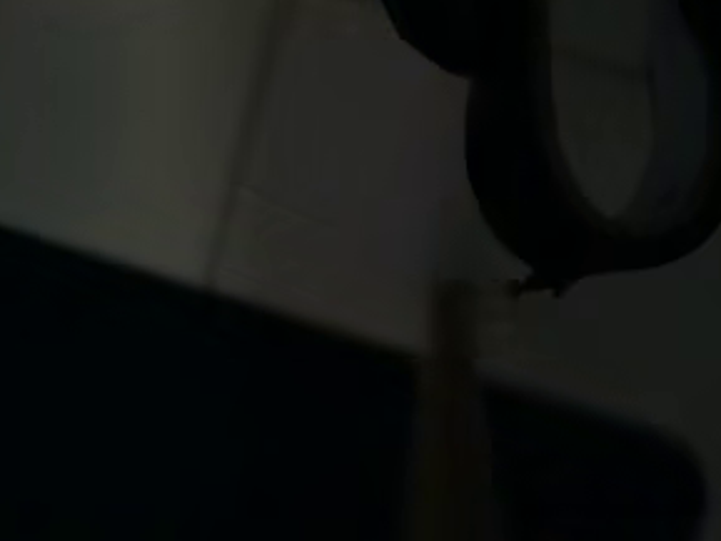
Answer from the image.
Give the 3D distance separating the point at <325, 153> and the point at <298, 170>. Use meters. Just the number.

0.024

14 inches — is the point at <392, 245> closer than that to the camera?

no

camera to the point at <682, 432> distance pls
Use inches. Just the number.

26.7

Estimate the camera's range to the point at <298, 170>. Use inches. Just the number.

28.2

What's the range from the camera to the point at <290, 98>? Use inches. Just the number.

27.9

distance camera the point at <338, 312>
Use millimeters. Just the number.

723

